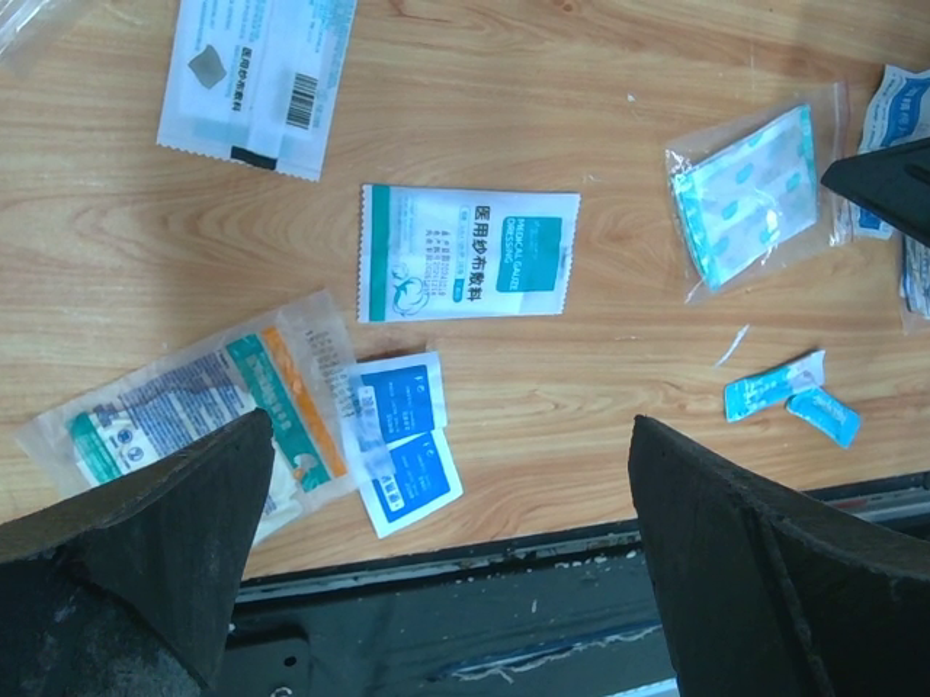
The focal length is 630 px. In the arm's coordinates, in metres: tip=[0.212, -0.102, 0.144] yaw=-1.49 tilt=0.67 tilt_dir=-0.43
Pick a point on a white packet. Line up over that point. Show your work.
White packet: pixel (465, 250)
Going straight down, the gripper lands at: (334, 301)
Offset right in the picture ≈ 0.060 m
Offset up in the picture ≈ 0.019 m
Picture right, in the arm's axes = (cos(yaw), sin(yaw)) = (cos(-1.49), sin(-1.49)) = (0.081, -0.997)
Picture up, in the arm's axes = (-sin(yaw), cos(yaw)) = (0.997, 0.081)
Move = offset right × picture right + offset up × picture up = 0.060 × (0.081, -0.997) + 0.019 × (0.997, 0.081) = (0.024, -0.058) m
New position = tip + move = (0.212, -0.102) + (0.024, -0.058) = (0.236, -0.160) m
Length of the move = √(0.024² + (-0.058)²) = 0.063 m
Lined up to begin with (within 0.02 m)? 0.063 ≥ 0.02, so no
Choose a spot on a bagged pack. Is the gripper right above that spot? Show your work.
Bagged pack: pixel (760, 218)
Going straight down, the gripper lands at: (334, 301)
Offset right in the picture ≈ 0.212 m
Offset up in the picture ≈ 0.033 m
Picture right, in the arm's axes = (cos(yaw), sin(yaw)) = (cos(-1.49), sin(-1.49)) = (0.081, -0.997)
Picture up, in the arm's axes = (-sin(yaw), cos(yaw)) = (0.997, 0.081)
Move = offset right × picture right + offset up × picture up = 0.212 × (0.081, -0.997) + 0.033 × (0.997, 0.081) = (0.050, -0.209) m
New position = tip + move = (0.212, -0.102) + (0.050, -0.209) = (0.262, -0.311) m
Length of the move = √(0.050² + (-0.209)²) = 0.215 m
Lined up (within 0.02 m)? 0.215 ≥ 0.02, so no
